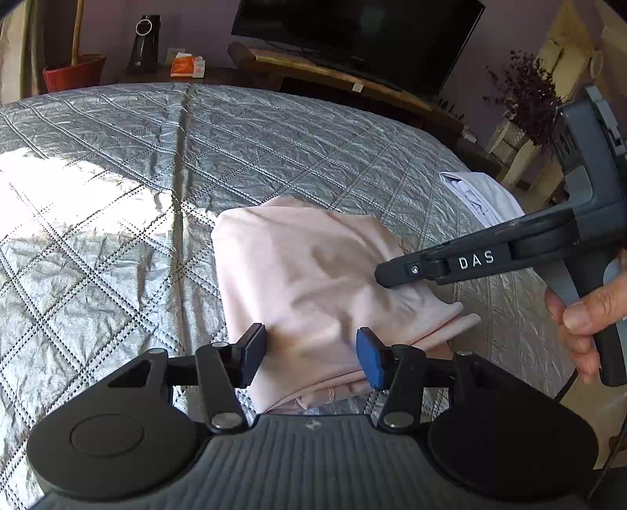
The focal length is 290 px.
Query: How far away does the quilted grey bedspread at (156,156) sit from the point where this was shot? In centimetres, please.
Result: approximately 26.1cm
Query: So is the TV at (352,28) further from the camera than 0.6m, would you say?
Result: yep
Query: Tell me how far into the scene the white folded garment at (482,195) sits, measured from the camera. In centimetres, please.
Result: approximately 39.7cm
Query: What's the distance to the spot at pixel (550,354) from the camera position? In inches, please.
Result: approximately 10.1in
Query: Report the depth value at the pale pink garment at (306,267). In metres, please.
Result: approximately 0.172m
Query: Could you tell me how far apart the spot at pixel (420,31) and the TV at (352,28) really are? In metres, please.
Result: approximately 0.335m
